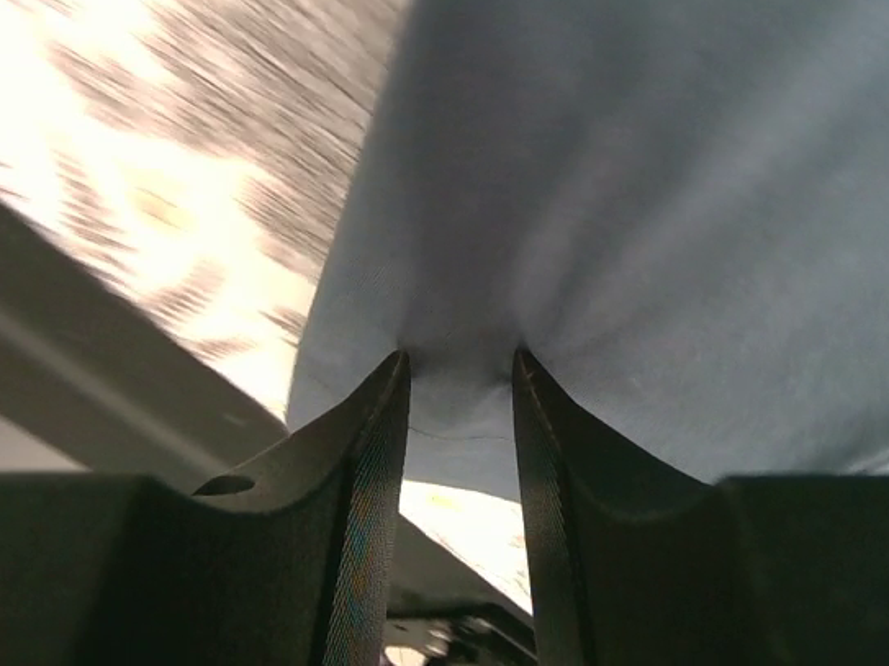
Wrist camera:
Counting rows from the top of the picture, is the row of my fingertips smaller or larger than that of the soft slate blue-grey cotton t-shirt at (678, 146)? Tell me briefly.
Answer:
The row number is larger for the fingertips.
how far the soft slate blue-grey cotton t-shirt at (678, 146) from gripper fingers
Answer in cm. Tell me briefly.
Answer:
Around 6.9 cm to the soft slate blue-grey cotton t-shirt at (678, 146).
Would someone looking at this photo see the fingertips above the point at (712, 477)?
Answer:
Yes.
